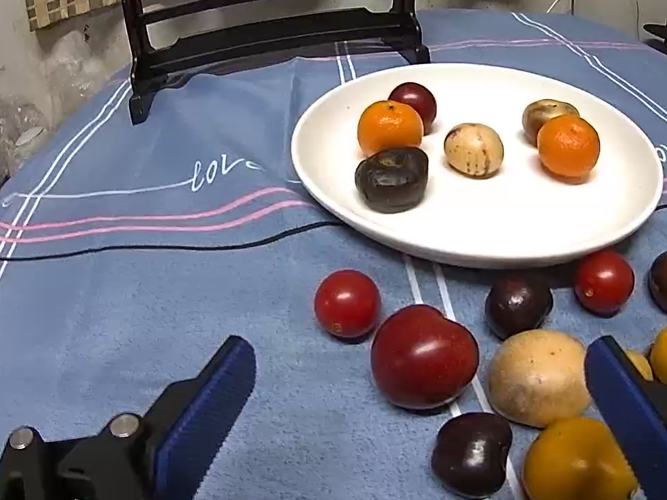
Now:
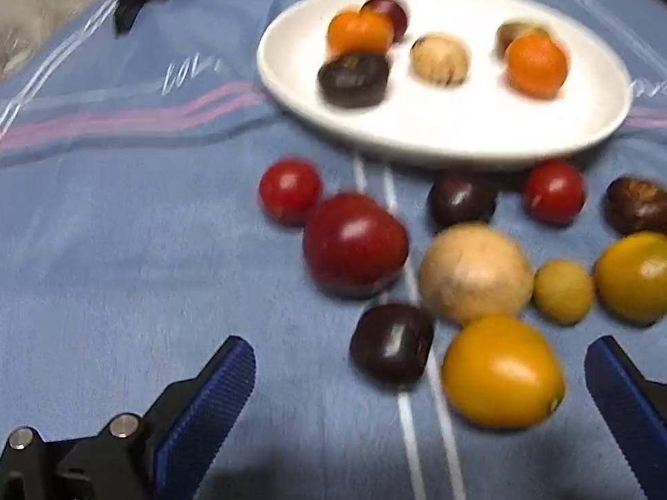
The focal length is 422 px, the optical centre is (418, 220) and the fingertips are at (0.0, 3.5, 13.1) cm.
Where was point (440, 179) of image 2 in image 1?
[497, 283]
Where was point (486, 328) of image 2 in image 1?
[564, 432]
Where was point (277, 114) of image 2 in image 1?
[319, 217]
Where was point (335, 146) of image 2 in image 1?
[384, 251]
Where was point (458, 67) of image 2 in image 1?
[493, 157]
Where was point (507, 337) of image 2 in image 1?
[584, 438]
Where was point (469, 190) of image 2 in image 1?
[527, 292]
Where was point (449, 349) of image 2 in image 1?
[529, 454]
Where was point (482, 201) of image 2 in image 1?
[540, 301]
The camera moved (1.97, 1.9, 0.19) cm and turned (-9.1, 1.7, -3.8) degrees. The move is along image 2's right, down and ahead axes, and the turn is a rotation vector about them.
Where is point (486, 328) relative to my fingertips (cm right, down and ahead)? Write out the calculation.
Same point in image 1: (564, 432)
Lens distortion: too large to triangulate
Depth ≈ 13.0 cm
Right of the camera ≈ 2.2 cm
Down from the camera ≈ 3.5 cm
From the fingertips = (right, down, depth) - fingertips = (2.2, 3.5, 13.0) - (0.0, 3.5, 13.1) = (2.2, 0.0, -0.1) cm
Between the fingers? maybe
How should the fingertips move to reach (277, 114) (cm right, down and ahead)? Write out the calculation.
Same point in image 1: (319, 217)
Lens distortion: too large to triangulate
Depth ≈ 22.5 cm
Right of the camera ≈ -8.0 cm
Down from the camera ≈ -6.0 cm
From the fingertips = (right, down, depth) - fingertips = (-8.0, -6.0, 22.5) - (0.0, 3.5, 13.1) = (-8.0, -9.5, 9.4) cm
Between the fingers? no
